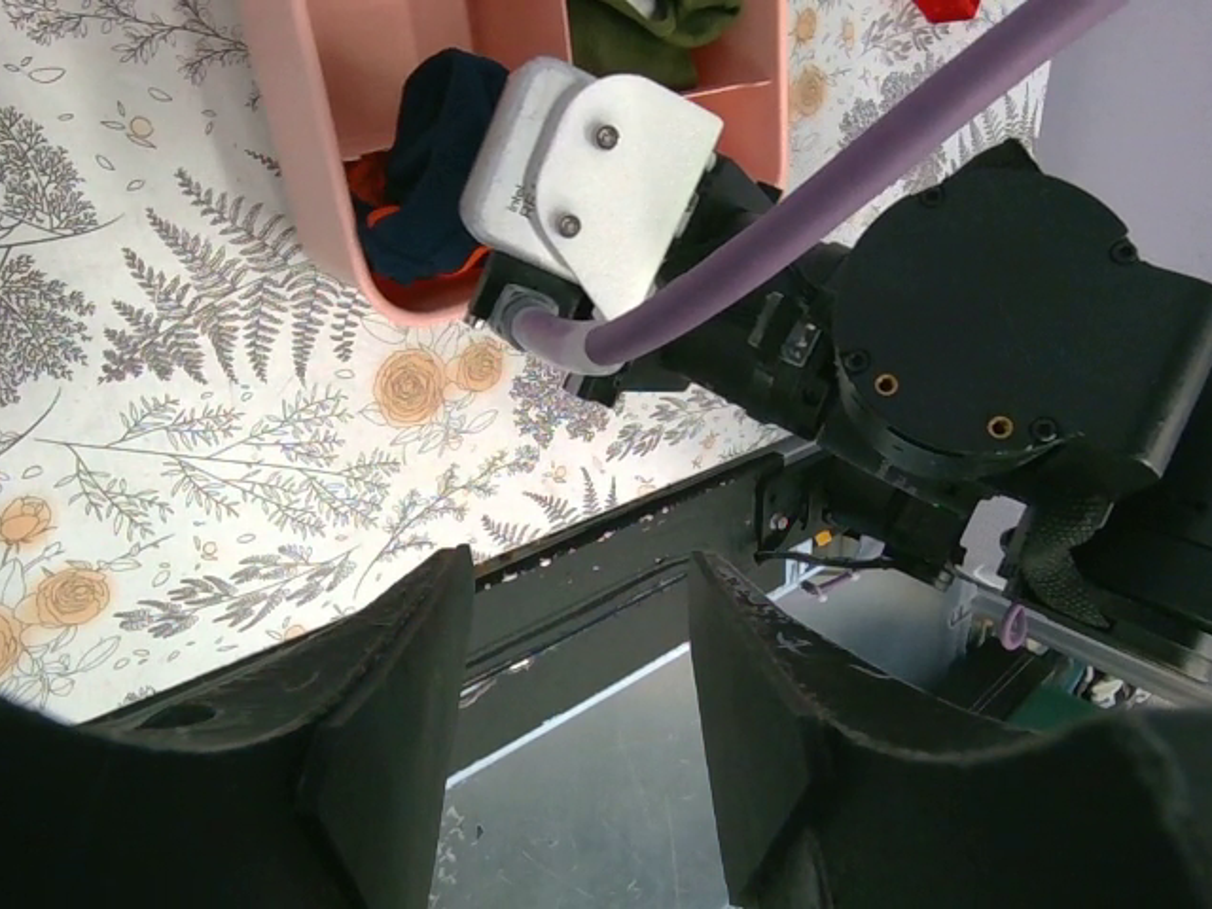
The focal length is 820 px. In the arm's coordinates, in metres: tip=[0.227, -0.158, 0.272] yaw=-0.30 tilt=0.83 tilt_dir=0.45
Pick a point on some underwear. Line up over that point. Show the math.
Underwear: pixel (436, 161)
Going straight down, the gripper lands at: (193, 343)
Gap right in the picture ≈ 0.065 m
Gap up in the picture ≈ 0.071 m
Picture right, in the arm's axes = (cos(yaw), sin(yaw)) = (cos(-0.30), sin(-0.30)) = (0.955, -0.296)
Picture up, in the arm's axes = (-sin(yaw), cos(yaw)) = (0.296, 0.955)
Move = gap right × picture right + gap up × picture up = 0.065 × (0.955, -0.296) + 0.071 × (0.296, 0.955) = (0.083, 0.049) m
Target = tip + move = (0.227, -0.158) + (0.083, 0.049) = (0.310, -0.109) m
Distance to move = √(0.083² + 0.049²) = 0.096 m
Lined up to begin with (within 0.02 m)? 0.096 ≥ 0.02, so no
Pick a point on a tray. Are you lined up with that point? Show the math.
Tray: pixel (303, 114)
Going straight down, the gripper lands at: (193, 343)
Gap right in the picture ≈ 0.035 m
Gap up in the picture ≈ 0.088 m
Picture right, in the arm's axes = (cos(yaw), sin(yaw)) = (cos(-0.30), sin(-0.30)) = (0.955, -0.296)
Picture up, in the arm's axes = (-sin(yaw), cos(yaw)) = (0.296, 0.955)
Move = gap right × picture right + gap up × picture up = 0.035 × (0.955, -0.296) + 0.088 × (0.296, 0.955) = (0.059, 0.074) m
Target = tip + move = (0.227, -0.158) + (0.059, 0.074) = (0.286, -0.084) m
Distance to move = √(0.059² + 0.074²) = 0.095 m
Lined up (within 0.02 m)? 0.095 ≥ 0.02, so no
